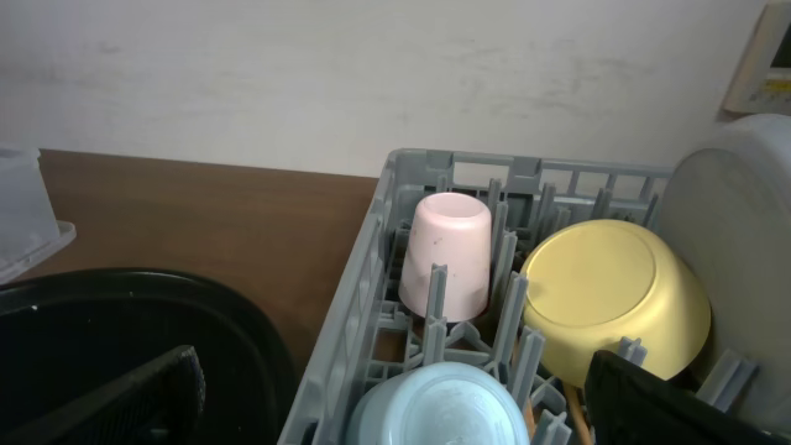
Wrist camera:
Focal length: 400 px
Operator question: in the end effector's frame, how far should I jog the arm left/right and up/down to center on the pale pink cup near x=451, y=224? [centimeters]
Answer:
right 4.2 cm / down 5.2 cm
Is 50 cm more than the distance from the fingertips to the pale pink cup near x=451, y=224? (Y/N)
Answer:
Y
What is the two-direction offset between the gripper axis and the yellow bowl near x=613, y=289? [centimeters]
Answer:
right 13.9 cm / down 7.3 cm
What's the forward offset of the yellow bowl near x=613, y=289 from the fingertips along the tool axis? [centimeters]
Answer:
14.1 cm
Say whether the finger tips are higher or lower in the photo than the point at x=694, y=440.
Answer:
higher
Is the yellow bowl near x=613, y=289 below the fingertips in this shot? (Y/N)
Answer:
N
